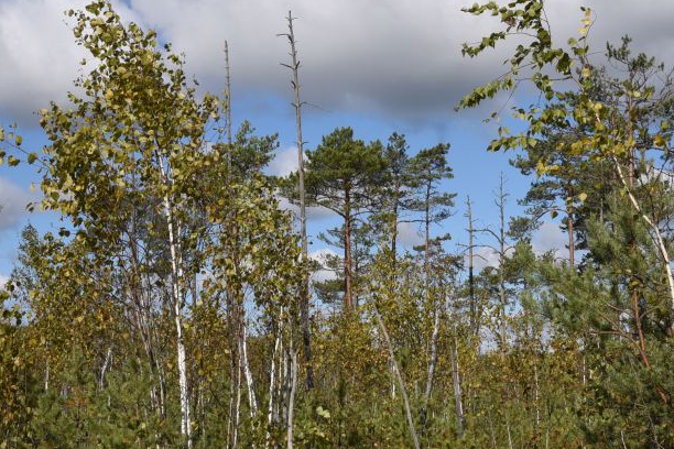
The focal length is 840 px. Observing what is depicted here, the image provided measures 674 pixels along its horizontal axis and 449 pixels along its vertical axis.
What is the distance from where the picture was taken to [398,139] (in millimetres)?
33745

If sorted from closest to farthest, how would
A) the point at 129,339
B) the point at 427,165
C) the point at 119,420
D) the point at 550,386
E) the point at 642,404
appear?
the point at 642,404
the point at 119,420
the point at 129,339
the point at 550,386
the point at 427,165

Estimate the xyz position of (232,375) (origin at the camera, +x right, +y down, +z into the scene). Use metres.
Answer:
(-1.25, 1.87, 10.57)

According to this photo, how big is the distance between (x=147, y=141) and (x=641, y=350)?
577cm

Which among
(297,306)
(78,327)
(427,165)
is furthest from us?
(427,165)

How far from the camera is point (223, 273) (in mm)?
9478

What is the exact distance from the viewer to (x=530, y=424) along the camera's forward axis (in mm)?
13197

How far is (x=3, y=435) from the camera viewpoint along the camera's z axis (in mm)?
10053

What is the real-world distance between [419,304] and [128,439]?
11.7 meters

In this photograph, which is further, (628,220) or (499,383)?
(499,383)

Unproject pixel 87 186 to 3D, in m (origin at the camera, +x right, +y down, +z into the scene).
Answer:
(-2.55, -0.38, 9.28)

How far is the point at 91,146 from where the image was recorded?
9193 millimetres

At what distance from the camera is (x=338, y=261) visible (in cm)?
3234

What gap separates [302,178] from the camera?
14534 mm

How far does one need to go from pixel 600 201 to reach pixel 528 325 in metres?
10.6

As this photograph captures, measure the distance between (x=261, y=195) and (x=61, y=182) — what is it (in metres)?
2.03

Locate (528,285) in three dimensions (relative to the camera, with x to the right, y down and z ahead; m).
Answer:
(1.89, 0.60, 8.17)

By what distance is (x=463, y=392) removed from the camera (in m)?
18.3

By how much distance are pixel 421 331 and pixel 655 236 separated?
1456 cm

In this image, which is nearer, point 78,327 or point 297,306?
point 297,306

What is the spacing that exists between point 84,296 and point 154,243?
1.23 m

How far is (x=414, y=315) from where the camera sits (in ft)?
58.3

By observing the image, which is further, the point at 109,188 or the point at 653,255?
the point at 109,188
